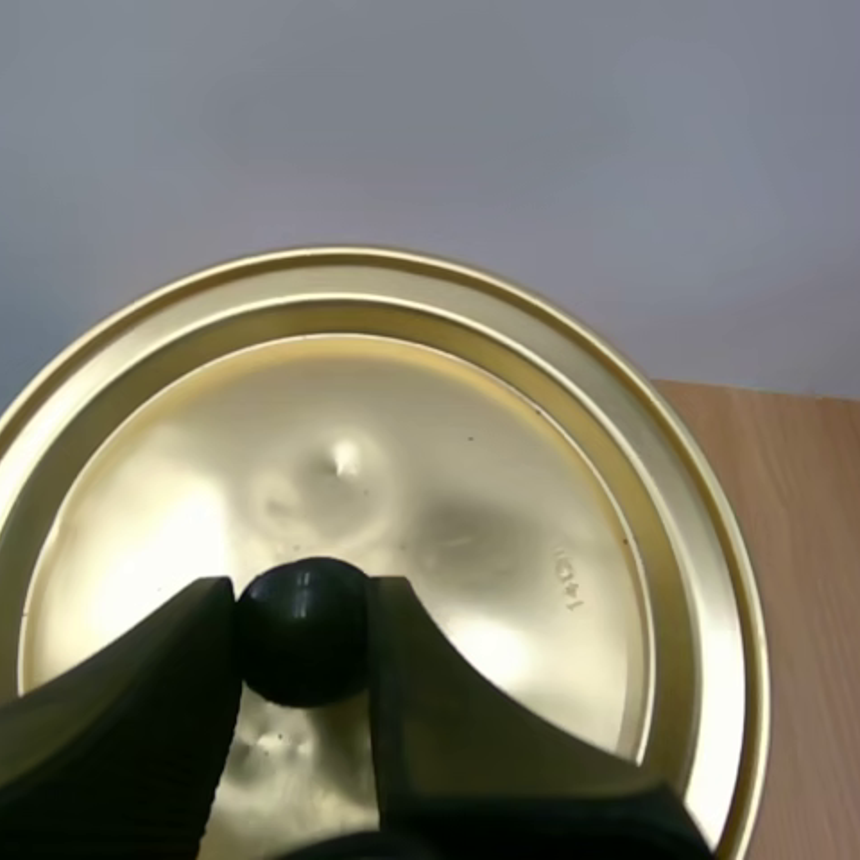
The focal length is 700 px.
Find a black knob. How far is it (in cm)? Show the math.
Location: (301, 631)
Endpoints: (301, 559), (301, 706)
Apparent span = 706 − 559 = 147 px
Physical span ≈ 2.5 cm
Distance from the camera = focal length × physical span ÷ apparent span = 700 × 2.5 ÷ 147 = 11.9 cm
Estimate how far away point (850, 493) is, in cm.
42.4
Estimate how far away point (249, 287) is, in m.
0.151
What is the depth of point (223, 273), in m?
0.152
